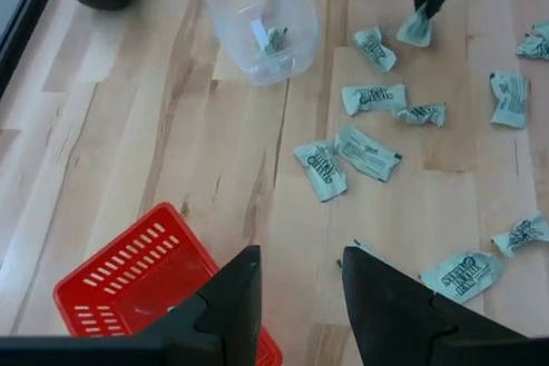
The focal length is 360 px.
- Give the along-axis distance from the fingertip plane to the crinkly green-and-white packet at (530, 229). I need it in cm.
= 16.0
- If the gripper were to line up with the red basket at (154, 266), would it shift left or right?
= left
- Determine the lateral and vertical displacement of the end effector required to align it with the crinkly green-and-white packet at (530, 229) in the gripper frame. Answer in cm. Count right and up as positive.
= [19.4, -6.3]
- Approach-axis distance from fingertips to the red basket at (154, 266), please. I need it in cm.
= 18.6
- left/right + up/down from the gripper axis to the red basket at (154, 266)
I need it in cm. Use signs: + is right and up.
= [-11.5, -11.2]
